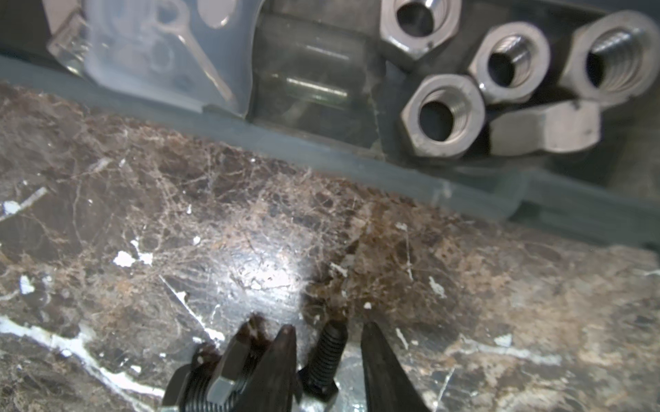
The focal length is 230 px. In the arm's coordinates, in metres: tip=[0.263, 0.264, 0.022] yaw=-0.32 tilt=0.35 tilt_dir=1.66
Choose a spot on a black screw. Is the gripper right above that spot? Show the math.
Black screw: at (328, 353)
Spot straight below the gripper: (328, 331)
Error right in the image ≈ 0.000 m
Error up in the image ≈ -0.007 m
Image right, in the arm's axes = (cos(yaw), sin(yaw)) = (cos(-0.32), sin(-0.32)) = (0.949, -0.315)
Image up, in the arm's axes = (-sin(yaw), cos(yaw)) = (0.315, 0.949)
Move = error right * image right + error up * image up = 0.000 * (0.949, -0.315) + (-0.007) * (0.315, 0.949) = (-0.002, -0.007) m
Target = tip + move = (0.263, 0.264) + (-0.002, -0.007) = (0.261, 0.257) m
Distance to move = sqrt((-0.002)^2 + (-0.007)^2) = 0.007 m
Lined up (within 0.02 m)? 0.007 < 0.02, so yes
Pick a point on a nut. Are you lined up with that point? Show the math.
Nut: at (236, 358)
Spot straight below the gripper: (328, 331)
Error right in the image ≈ -0.037 m
Error up in the image ≈ -0.009 m
Image right, in the arm's axes = (cos(yaw), sin(yaw)) = (cos(-0.32), sin(-0.32)) = (0.949, -0.315)
Image up, in the arm's axes = (-sin(yaw), cos(yaw)) = (0.315, 0.949)
Move = error right * image right + error up * image up = -0.037 * (0.949, -0.315) + (-0.009) * (0.315, 0.949) = (-0.038, 0.003) m
Target = tip + move = (0.263, 0.264) + (-0.038, 0.003) = (0.225, 0.267) m
Distance to move = sqrt((-0.038)^2 + 0.003^2) = 0.038 m
Lined up (within 0.02 m)? 0.038 >= 0.02, so no
